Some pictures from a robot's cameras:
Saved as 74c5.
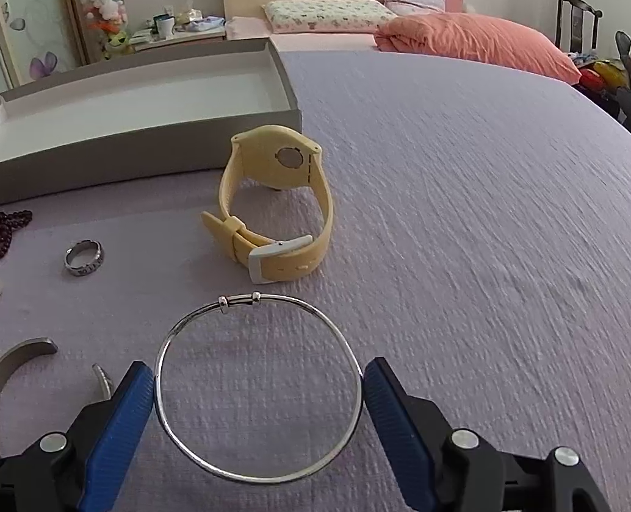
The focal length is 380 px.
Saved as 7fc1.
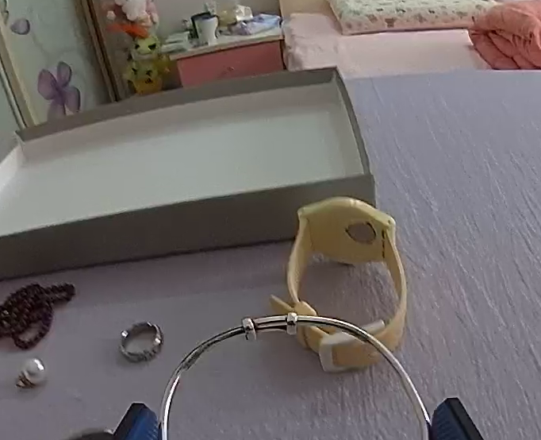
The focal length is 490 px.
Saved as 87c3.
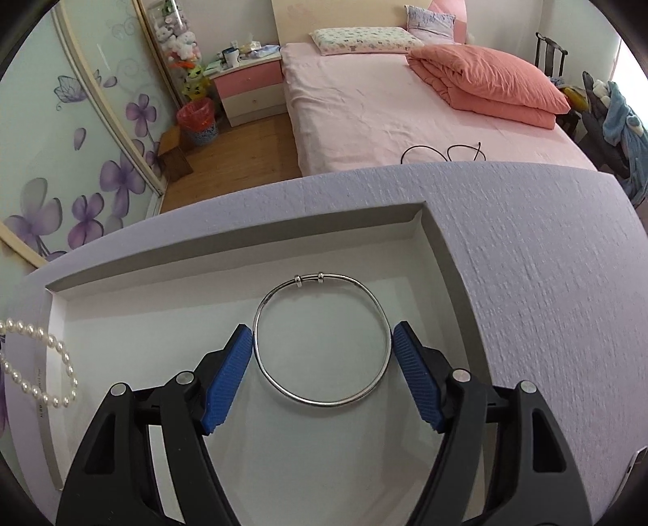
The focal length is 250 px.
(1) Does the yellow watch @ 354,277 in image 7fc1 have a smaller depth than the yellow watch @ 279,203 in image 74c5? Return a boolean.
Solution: False
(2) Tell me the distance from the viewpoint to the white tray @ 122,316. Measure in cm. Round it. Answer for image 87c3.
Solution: 14 cm
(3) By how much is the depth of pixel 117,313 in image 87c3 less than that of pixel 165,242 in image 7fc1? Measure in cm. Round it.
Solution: 13 cm
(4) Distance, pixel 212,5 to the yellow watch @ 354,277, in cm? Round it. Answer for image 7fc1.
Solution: 219 cm
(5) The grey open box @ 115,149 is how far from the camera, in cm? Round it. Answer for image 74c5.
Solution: 19 cm
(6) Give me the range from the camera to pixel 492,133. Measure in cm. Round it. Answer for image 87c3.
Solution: 67 cm
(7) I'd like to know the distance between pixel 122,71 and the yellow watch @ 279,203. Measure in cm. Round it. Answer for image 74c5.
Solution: 28 cm
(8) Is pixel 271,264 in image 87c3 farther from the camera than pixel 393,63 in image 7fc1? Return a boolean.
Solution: False
